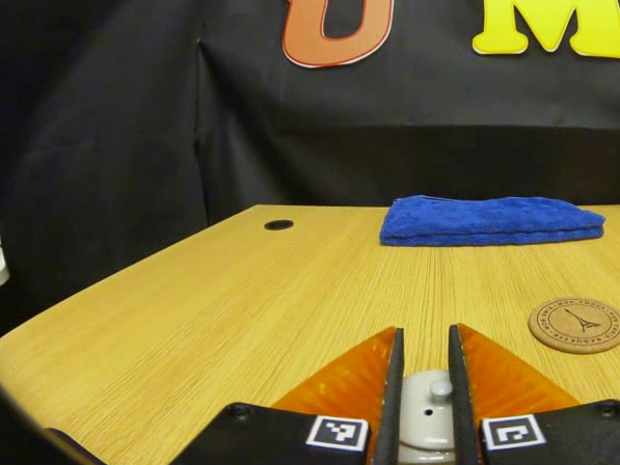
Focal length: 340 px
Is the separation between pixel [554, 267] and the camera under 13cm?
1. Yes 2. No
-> 2
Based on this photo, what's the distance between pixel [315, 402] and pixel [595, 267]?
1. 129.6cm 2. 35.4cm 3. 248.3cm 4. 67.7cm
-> 2
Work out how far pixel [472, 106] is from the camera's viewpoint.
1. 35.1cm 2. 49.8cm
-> 2
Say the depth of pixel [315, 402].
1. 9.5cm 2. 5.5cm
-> 1
